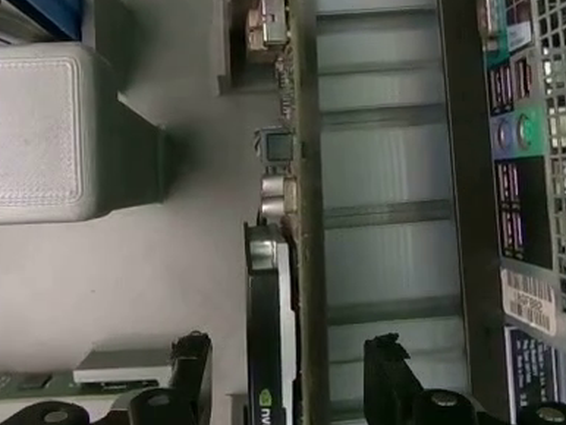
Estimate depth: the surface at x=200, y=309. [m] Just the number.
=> 0.231
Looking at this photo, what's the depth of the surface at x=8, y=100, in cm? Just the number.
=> 8.7
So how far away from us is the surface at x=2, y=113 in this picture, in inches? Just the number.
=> 3.4
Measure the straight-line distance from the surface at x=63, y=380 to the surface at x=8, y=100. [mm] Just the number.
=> 159
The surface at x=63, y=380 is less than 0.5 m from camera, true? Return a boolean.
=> True
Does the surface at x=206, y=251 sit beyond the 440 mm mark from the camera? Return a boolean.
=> False
